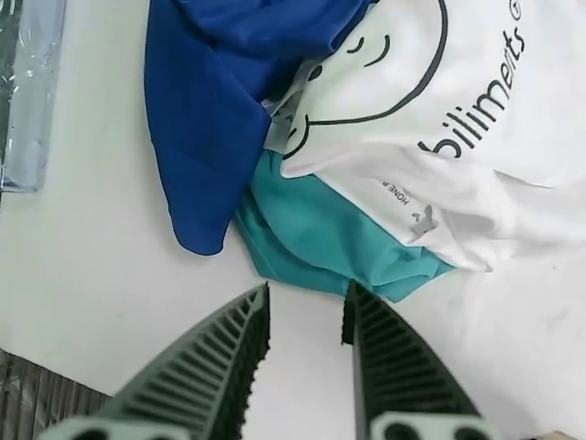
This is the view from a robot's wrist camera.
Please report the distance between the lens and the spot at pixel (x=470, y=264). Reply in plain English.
Measured from the camera, the spot at pixel (x=470, y=264) is 9.7 in away.
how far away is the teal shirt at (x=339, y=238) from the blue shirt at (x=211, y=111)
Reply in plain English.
The distance separating the blue shirt at (x=211, y=111) and the teal shirt at (x=339, y=238) is roughly 4.2 in.
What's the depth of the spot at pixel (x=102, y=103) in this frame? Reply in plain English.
The range from the camera to the spot at pixel (x=102, y=103) is 13.3 in.
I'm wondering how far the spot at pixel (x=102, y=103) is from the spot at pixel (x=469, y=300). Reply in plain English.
A string stretched from the spot at pixel (x=469, y=300) to the spot at pixel (x=102, y=103) would measure 12.3 in.
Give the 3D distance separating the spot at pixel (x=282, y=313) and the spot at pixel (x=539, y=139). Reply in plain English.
Measured in 3D, the distance from the spot at pixel (x=282, y=313) to the spot at pixel (x=539, y=139) is 7.6 in.
